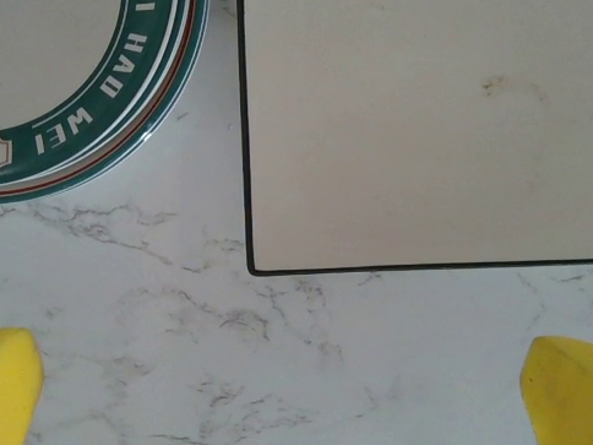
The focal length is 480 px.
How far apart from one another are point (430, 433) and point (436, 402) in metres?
0.016

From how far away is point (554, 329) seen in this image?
0.828ft

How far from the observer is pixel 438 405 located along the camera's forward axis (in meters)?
0.251

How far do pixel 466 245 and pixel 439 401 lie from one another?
0.081 m

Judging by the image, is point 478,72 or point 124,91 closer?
point 124,91

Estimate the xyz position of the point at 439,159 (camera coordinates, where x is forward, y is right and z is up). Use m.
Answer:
(0.246, 0.073, 0.032)

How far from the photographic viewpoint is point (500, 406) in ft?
0.828

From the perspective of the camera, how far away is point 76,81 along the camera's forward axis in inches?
8.22

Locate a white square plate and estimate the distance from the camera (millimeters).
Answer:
(451, 88), 245 millimeters

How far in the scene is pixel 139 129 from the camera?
0.209m

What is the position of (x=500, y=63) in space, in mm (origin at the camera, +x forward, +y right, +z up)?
(246, 104, 82)

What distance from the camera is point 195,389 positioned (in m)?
0.246

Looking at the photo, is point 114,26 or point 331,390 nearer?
point 114,26

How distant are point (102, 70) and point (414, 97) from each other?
0.495 feet

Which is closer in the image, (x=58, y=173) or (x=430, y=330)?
(x=58, y=173)

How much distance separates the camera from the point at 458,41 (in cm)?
24.5

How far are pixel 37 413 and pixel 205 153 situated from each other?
0.524 ft

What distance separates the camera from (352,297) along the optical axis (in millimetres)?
247
